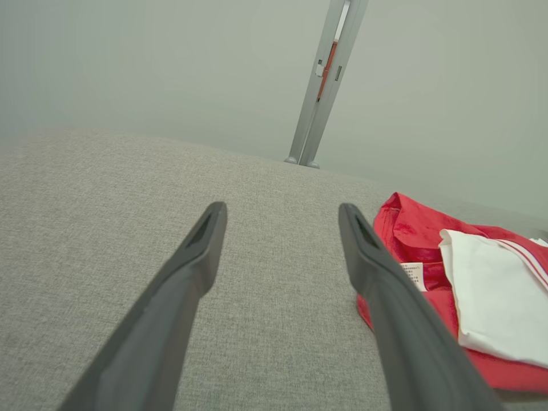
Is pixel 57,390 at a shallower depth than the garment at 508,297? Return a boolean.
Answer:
True
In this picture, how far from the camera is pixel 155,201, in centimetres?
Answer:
Looks like 29.0 centimetres.
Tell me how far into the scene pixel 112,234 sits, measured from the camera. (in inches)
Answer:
Around 9.5 inches.
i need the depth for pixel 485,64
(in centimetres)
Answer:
Estimated at 66.5 centimetres.
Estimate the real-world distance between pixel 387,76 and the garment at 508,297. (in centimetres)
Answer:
Looks like 61.3 centimetres.
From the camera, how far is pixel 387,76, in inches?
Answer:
Around 26.7 inches.
